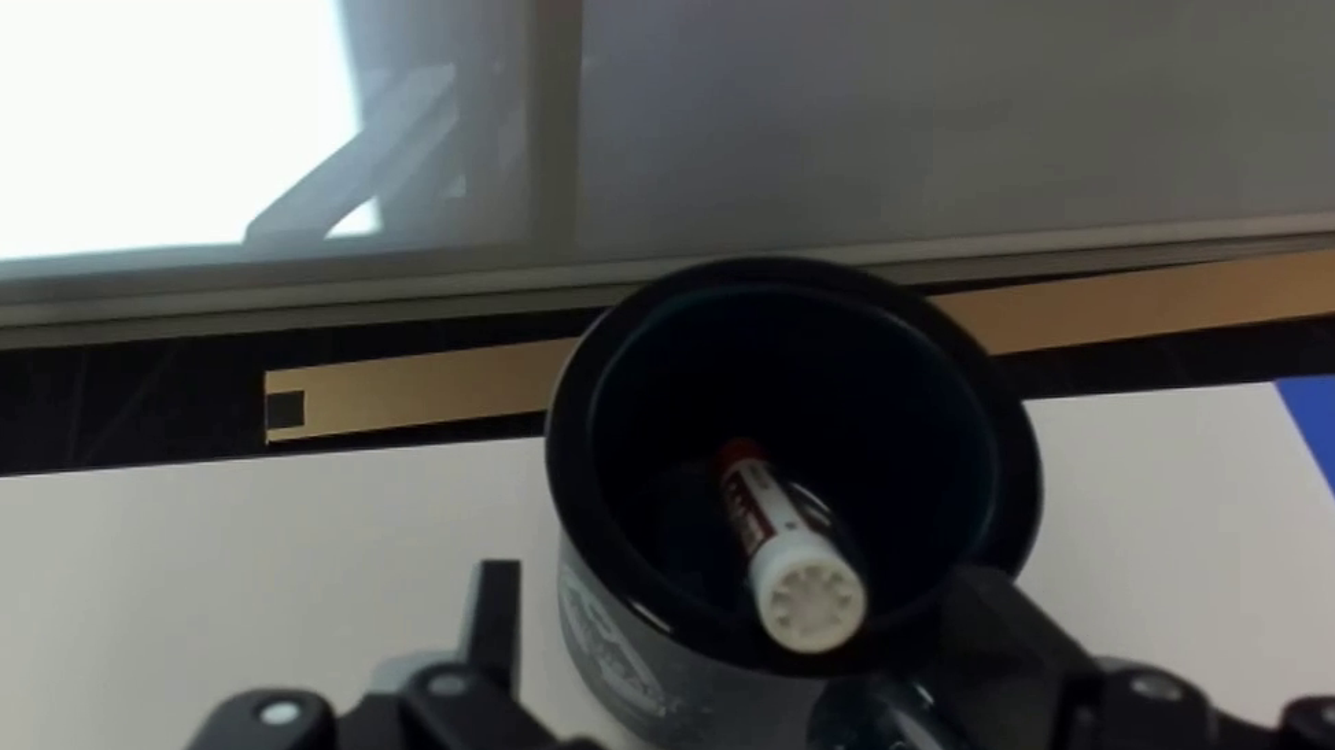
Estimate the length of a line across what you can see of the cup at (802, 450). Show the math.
Actual span ≈ 12.7 cm
Edge pixels: (613, 715), (915, 293)
Span in pixels = √((915 - 613)² + (715 - 293)²) = 519 px
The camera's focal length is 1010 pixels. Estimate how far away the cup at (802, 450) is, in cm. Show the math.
Distance from the camera = focal length × actual span / span in pixels = 1010 × 12.7 / 519 = 24.7 cm
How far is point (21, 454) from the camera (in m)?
1.190
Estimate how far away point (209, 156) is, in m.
1.075
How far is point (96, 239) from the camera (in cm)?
115.2
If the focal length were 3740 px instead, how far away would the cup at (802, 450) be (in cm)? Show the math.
Distance from the camera = focal length × actual span / span in pixels = 3740 × 12.7 / 519 = 91.5 cm
